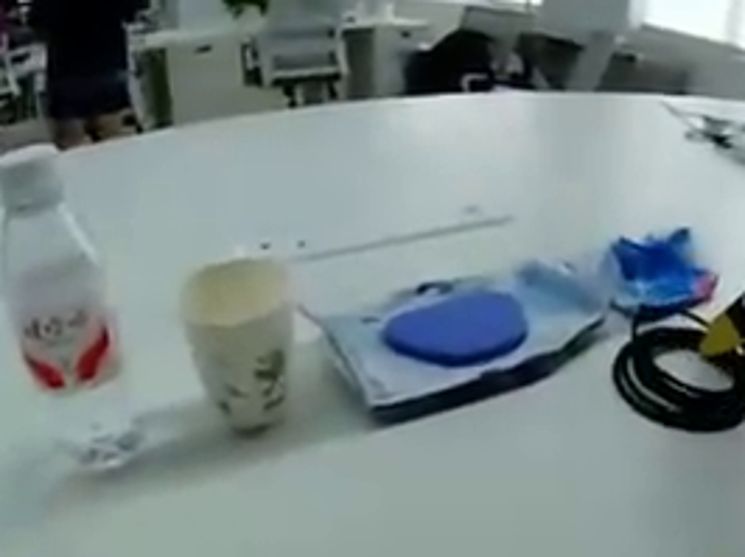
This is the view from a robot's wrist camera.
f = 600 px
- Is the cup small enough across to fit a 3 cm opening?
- no
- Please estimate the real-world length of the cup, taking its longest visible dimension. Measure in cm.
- 10.0 cm
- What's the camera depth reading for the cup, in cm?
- 34.6 cm
